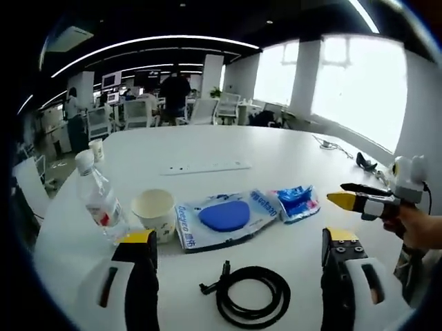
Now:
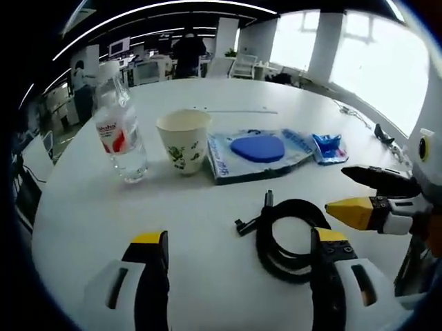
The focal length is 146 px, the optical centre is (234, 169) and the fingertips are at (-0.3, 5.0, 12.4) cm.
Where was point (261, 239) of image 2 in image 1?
[220, 300]
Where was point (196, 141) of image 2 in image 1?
[164, 222]
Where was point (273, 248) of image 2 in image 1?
[229, 307]
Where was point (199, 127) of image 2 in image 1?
[165, 214]
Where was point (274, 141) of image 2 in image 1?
[240, 207]
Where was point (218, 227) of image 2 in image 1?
[186, 288]
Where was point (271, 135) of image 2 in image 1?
[239, 199]
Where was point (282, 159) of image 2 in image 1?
[245, 226]
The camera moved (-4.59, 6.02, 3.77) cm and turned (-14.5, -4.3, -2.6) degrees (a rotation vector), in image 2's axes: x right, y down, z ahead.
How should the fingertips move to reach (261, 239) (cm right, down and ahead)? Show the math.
Match in image 1: (220, 300)
Lens distortion: too large to triangulate
Depth ~ 14.7 cm
Right of the camera ~ 3.0 cm
Down from the camera ~ 7.7 cm
Offset = (right, down, depth) - fingertips = (3.0, 7.7, 14.7) - (-0.3, 5.0, 12.4) = (3.3, 2.7, 2.3) cm
Would closing now pinch that exact spot? no
